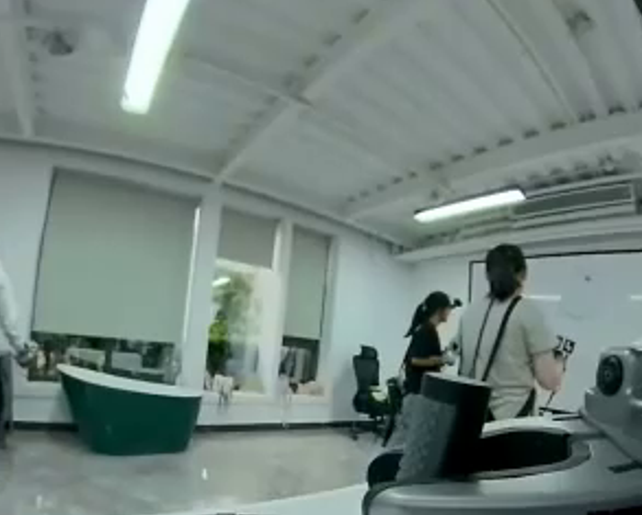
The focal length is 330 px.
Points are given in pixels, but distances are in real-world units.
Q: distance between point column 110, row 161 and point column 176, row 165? Approx. 0.69m.
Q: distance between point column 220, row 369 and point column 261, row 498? Approx. 1.82m.
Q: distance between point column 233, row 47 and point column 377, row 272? Approx. 3.67m.
